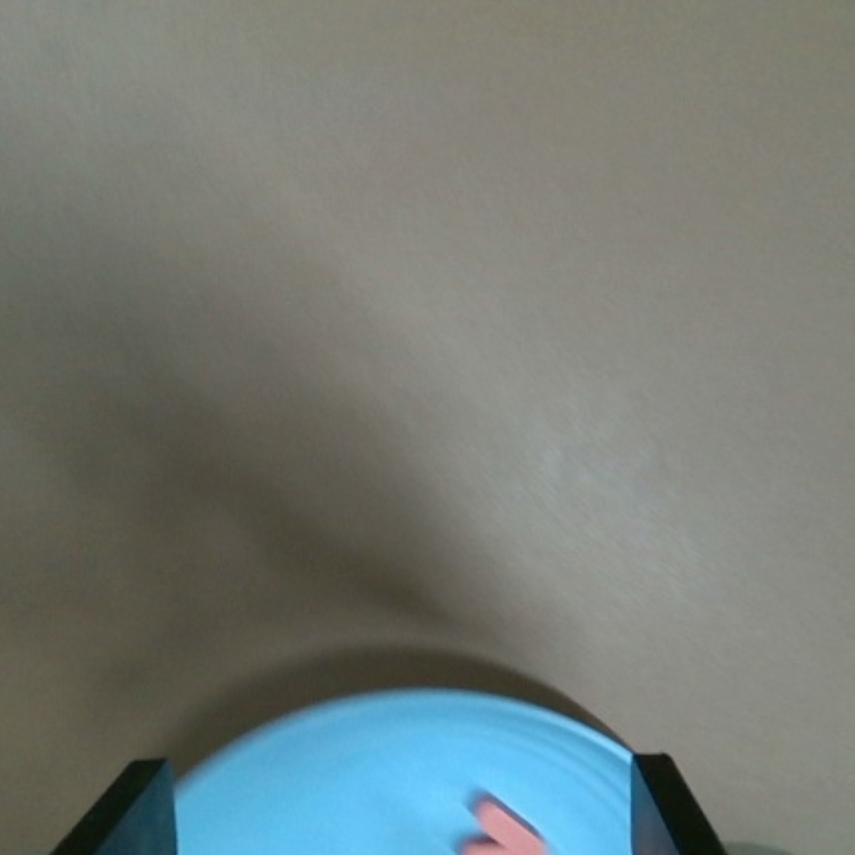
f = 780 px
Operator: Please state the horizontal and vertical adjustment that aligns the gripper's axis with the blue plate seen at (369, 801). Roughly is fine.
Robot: It's 14 mm left and 43 mm down in the gripper's frame.
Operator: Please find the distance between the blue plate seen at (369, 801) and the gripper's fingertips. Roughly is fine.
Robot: Estimated at 78 mm.
